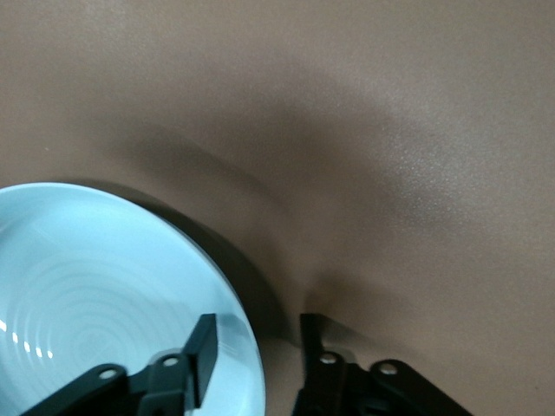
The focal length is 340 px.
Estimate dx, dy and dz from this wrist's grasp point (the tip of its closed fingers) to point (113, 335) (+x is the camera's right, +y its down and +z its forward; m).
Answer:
(-0.074, 0.004, 0.005)

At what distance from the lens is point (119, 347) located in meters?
0.169

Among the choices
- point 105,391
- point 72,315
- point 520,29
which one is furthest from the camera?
point 72,315

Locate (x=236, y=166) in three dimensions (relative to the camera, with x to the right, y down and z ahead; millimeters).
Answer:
(-19, -19, 149)

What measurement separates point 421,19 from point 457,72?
2.5 cm

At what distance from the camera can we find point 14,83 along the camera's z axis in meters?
0.157

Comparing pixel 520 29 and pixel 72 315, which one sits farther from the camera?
pixel 72 315

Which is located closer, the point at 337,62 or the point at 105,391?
the point at 105,391

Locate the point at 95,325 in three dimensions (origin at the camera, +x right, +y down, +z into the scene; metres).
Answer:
(-0.094, 0.059, 0.169)

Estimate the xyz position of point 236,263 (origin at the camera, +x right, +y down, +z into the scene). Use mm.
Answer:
(-20, 26, 158)

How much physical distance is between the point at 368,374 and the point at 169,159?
0.119m

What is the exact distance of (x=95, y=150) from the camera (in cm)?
15.7

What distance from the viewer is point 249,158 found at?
0.485ft

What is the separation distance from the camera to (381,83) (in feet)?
0.440

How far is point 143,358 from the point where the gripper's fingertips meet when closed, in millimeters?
60

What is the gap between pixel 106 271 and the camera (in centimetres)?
16.1

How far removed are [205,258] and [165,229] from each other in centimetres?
2.3

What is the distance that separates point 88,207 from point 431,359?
172mm

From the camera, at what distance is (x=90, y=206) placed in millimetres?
154

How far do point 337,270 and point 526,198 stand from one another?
0.082 metres

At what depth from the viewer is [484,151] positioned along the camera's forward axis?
5.24 inches

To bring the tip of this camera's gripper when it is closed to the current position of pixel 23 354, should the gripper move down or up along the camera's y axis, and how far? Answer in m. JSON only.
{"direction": "down", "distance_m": 0.019}

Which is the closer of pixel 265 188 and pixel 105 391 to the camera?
pixel 105 391

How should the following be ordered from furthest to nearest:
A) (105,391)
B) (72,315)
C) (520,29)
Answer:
(72,315)
(520,29)
(105,391)

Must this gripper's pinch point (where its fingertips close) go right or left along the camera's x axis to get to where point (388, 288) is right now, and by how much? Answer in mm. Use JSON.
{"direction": "right", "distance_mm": 59}

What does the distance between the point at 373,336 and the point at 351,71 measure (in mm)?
117

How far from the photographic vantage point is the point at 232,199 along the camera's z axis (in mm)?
152
